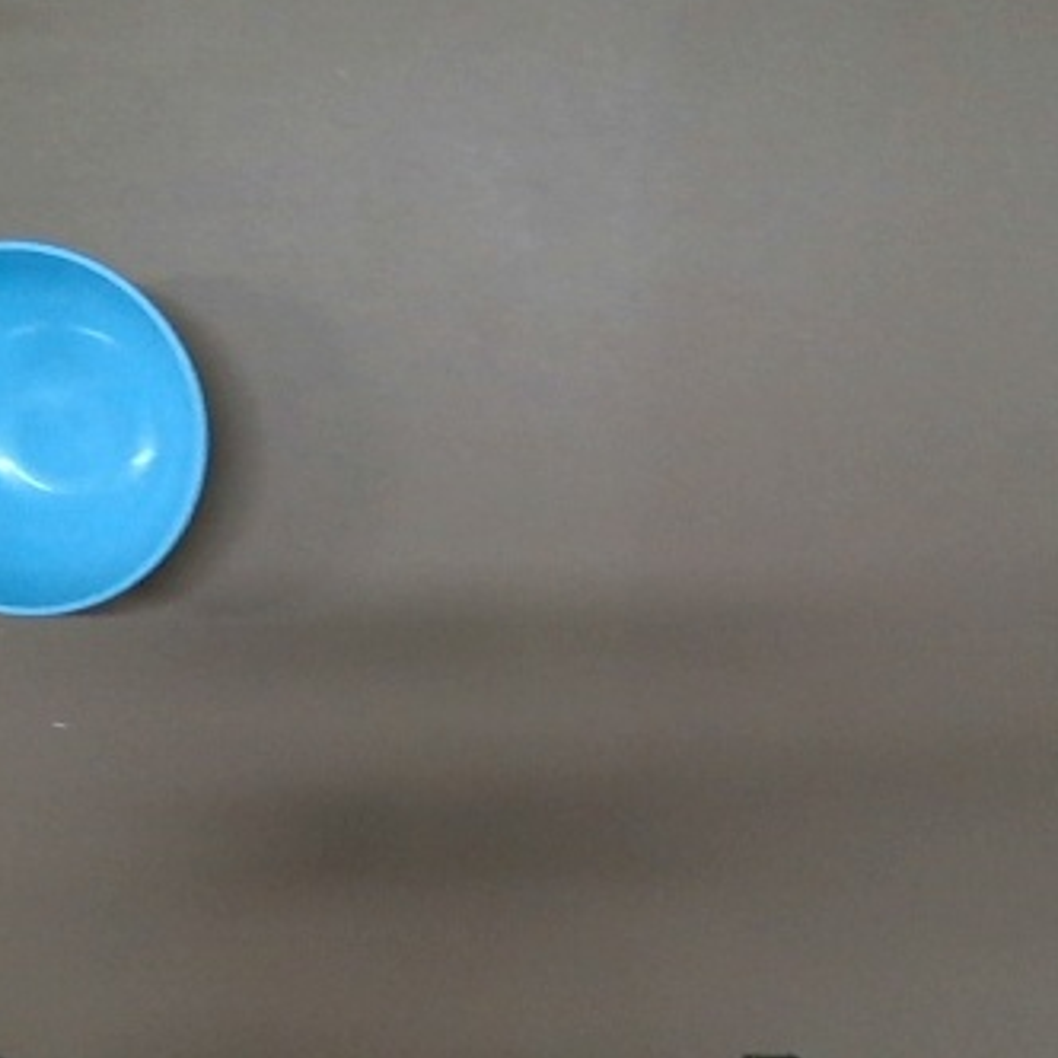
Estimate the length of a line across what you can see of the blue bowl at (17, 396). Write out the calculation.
Real size ≈ 13.5 cm
Opposite edges: (20, 243), (20, 613)
Apparent size = 613 - 243 = 370 px
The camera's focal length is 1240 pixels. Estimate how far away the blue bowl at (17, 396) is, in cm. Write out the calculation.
Distance = focal length * real size / apparent size = 1240 * 13.5 / 370 = 45.2 cm
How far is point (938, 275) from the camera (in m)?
0.484
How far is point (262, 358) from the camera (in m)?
0.492
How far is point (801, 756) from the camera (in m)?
0.519
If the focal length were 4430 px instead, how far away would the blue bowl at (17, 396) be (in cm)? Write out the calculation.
Distance = focal length * real size / apparent size = 4430 * 13.5 / 370 = 161.6 cm
